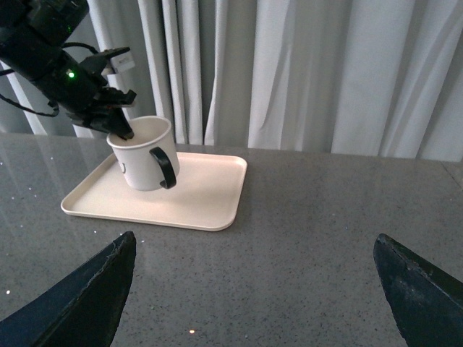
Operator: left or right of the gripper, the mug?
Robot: left
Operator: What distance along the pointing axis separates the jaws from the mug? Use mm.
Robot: 296
